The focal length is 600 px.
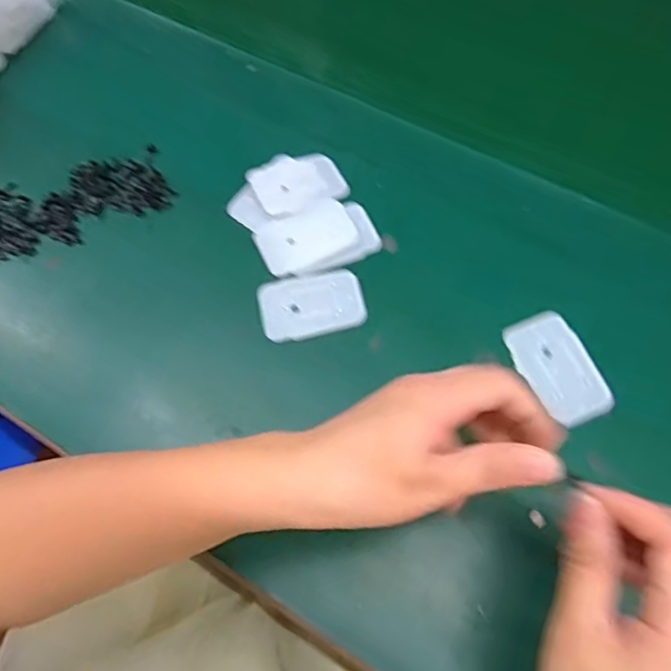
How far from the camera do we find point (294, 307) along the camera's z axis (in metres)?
0.410

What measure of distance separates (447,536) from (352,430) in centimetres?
13.5

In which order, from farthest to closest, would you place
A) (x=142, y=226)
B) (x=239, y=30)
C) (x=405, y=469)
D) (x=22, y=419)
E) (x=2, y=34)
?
(x=239, y=30) > (x=2, y=34) > (x=142, y=226) > (x=22, y=419) > (x=405, y=469)

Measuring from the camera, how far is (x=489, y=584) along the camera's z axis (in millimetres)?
342

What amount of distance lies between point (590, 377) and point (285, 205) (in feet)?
0.778

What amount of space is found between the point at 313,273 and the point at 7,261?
0.745 ft

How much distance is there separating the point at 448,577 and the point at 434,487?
0.128 metres

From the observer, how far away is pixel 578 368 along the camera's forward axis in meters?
0.387

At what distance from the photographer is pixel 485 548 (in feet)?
1.142

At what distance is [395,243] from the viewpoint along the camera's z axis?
435mm

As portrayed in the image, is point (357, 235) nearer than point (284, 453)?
No

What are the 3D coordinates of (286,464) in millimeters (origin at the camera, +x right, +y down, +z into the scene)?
(-21, 56, 261)

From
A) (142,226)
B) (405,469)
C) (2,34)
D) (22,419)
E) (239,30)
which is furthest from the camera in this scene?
(239,30)

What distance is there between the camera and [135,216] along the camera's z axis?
44.4 cm

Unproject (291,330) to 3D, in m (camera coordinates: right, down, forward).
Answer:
(-0.030, -0.004, 0.401)

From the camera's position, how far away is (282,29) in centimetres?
152.2

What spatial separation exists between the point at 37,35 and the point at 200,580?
0.499 metres

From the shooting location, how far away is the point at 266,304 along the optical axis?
1.338ft

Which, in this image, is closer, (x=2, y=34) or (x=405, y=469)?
(x=405, y=469)

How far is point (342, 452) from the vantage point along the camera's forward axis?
25.8cm

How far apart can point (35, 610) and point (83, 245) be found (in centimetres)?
26.0

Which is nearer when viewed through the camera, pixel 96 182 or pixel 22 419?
pixel 22 419

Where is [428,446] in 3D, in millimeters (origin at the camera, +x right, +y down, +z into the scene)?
(39, 46, 254)
